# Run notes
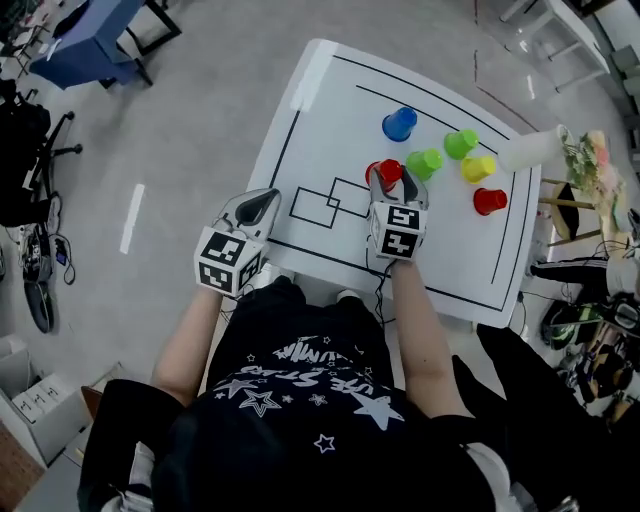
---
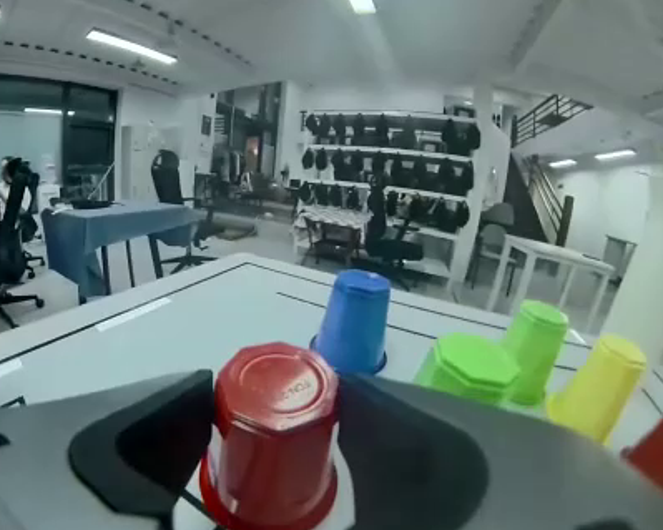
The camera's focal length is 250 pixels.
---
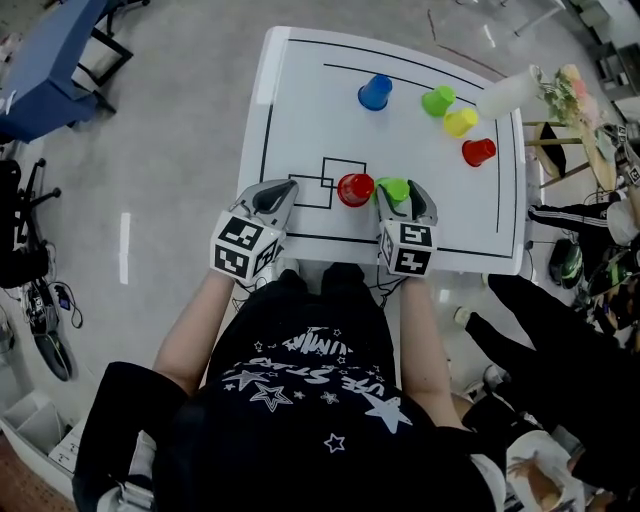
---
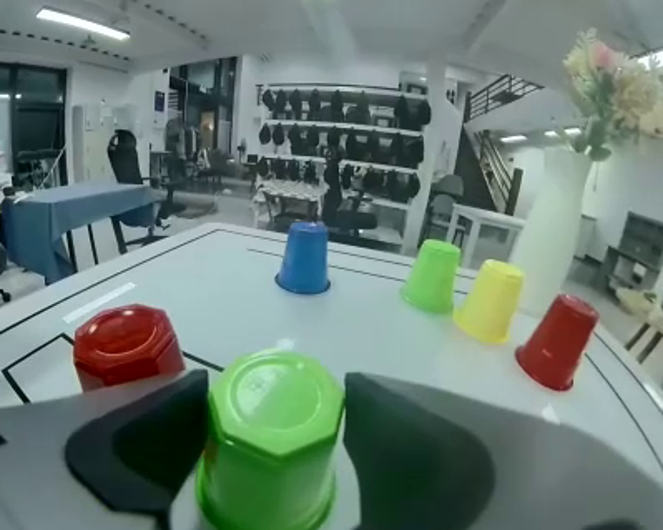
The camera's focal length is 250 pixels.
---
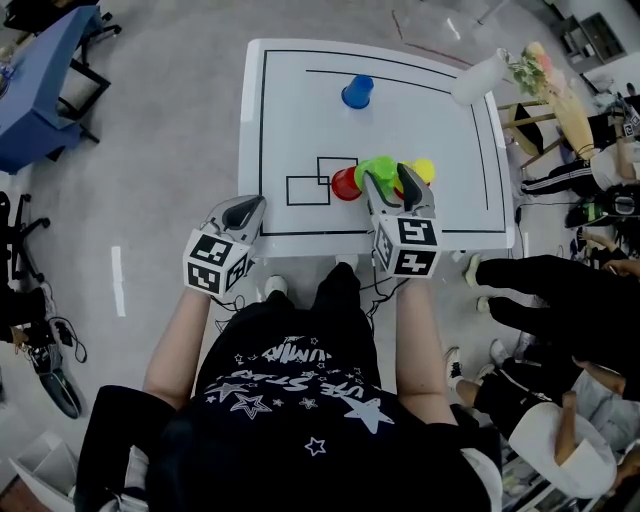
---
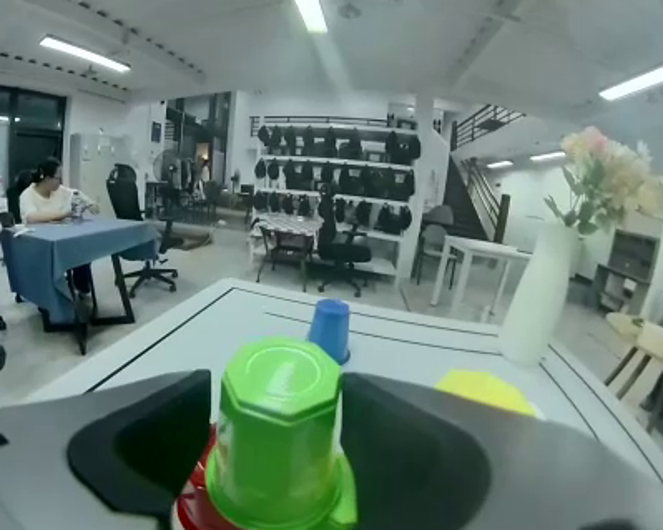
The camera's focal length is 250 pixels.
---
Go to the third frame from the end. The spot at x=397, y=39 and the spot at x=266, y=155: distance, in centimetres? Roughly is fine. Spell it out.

two hundred forty-five centimetres

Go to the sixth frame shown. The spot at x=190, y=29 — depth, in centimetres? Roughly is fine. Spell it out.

one hundred ninety-one centimetres

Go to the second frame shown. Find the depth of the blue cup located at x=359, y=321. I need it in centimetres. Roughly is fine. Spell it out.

twenty centimetres

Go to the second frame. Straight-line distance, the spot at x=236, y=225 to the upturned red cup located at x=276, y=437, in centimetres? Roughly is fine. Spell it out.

four hundred forty-seven centimetres

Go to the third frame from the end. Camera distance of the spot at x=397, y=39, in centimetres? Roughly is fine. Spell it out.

two hundred seventy centimetres

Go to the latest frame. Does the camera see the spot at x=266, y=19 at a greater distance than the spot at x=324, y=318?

yes

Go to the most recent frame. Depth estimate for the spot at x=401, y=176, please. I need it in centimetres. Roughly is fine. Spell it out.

two hundred ninety-three centimetres

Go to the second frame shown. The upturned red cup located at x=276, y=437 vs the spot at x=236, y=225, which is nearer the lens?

the upturned red cup located at x=276, y=437

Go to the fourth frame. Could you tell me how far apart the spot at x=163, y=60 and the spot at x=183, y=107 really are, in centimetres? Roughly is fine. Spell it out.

one hundred thirty-two centimetres

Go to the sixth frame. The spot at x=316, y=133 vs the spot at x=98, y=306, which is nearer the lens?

the spot at x=98, y=306

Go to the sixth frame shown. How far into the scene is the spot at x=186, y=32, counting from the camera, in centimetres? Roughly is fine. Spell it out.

one hundred ninety-six centimetres

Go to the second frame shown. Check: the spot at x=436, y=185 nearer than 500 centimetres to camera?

yes

